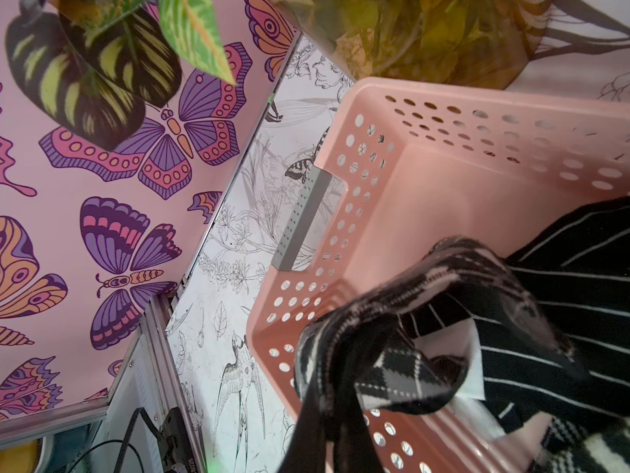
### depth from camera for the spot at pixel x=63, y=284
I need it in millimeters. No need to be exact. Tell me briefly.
Somewhere near 449 mm.

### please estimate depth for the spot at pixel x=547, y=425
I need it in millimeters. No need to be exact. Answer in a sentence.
I'd say 151 mm.

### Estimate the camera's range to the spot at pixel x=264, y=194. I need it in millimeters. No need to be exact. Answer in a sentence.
The camera is 367 mm from the spot at pixel x=264, y=194.

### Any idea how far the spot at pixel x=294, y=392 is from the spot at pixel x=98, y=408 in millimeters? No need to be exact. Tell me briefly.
About 679 mm, straight-line.

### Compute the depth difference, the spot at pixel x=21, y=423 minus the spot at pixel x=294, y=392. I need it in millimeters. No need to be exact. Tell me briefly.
Around 349 mm, I think.

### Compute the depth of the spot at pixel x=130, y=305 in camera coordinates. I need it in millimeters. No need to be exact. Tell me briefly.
Around 543 mm.

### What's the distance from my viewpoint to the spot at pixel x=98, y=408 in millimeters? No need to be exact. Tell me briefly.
Close to 619 mm.

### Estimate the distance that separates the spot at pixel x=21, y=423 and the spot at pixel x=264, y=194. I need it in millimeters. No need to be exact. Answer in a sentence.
The distance is about 642 mm.

